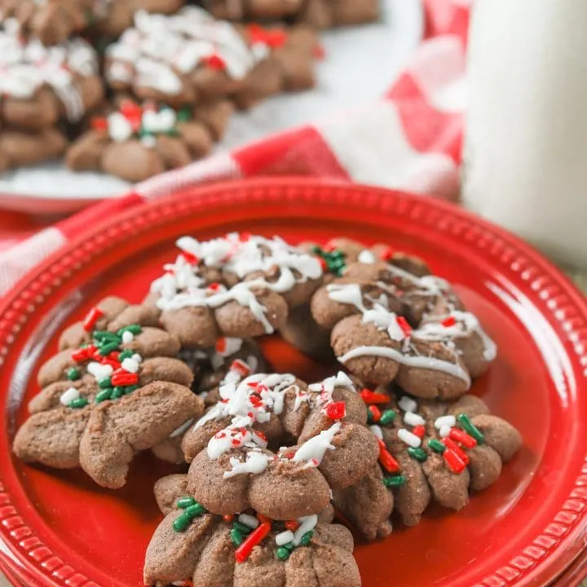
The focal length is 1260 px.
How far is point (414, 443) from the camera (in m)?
0.290
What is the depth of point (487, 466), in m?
0.289
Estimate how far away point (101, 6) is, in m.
0.430
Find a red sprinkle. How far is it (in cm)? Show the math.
Location: (252, 541)
Edges: (236, 561), (269, 522)
Apparent span = sqrt((269 - 236)^2 + (561 - 522)^2) = 51 px
Actual span: about 1.1 cm
Depth = focal length * actual span / apparent span = 1260 * 1.1 / 51 = 27.2 cm
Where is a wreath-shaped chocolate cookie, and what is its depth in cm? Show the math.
Location: (276, 425)
Edges: (190, 467), (364, 425)
Apparent span = sqrt((364 - 190)^2 + (467 - 425)^2) = 179 px
Actual span: about 3.9 cm
Depth = focal length * actual span / apparent span = 1260 * 3.9 / 179 = 27.5 cm
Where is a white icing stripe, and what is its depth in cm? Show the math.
Location: (407, 361)
Edges: (338, 358), (467, 372)
Apparent span = sqrt((467 - 338)^2 + (372 - 358)^2) = 130 px
Actual span: about 3.1 cm
Depth = focal length * actual span / apparent span = 1260 * 3.1 / 130 = 30.0 cm
